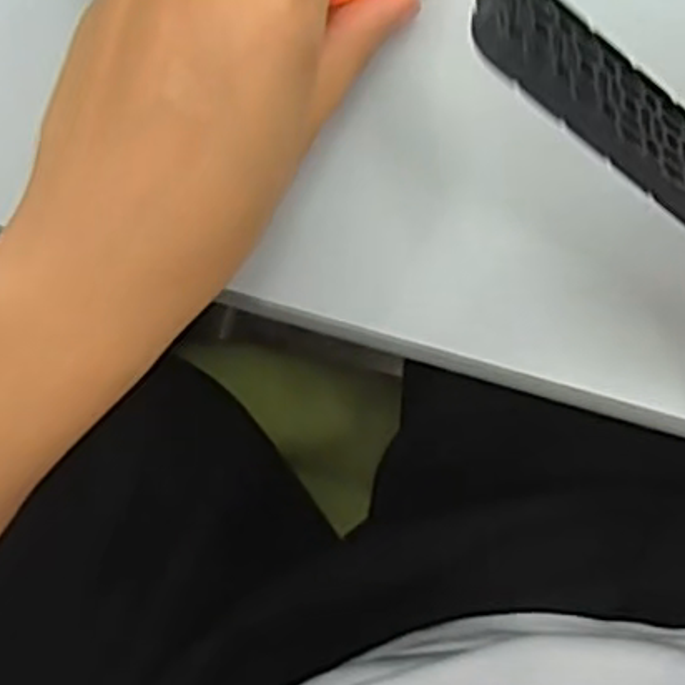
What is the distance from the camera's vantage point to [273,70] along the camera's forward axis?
0.737ft

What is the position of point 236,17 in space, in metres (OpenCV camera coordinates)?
(-0.024, -0.076, 0.219)

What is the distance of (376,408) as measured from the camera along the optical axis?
0.594 metres

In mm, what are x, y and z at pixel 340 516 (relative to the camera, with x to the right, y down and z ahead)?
(-3, 97, 596)

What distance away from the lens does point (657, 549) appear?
45.5cm

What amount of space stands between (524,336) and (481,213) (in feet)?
0.129

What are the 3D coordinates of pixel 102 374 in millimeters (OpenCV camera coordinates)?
(-61, 8, 248)

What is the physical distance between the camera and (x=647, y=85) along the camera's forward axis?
0.199m

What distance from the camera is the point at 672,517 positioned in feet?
1.498

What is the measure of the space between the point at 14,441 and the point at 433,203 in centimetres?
14.0

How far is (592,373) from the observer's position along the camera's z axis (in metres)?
0.307

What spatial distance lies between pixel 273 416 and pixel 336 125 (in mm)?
327

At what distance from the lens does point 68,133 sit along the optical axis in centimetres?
23.2

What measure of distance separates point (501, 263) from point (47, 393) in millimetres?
139

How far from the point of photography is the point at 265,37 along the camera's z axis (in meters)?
0.221

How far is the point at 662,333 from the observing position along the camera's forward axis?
298 mm
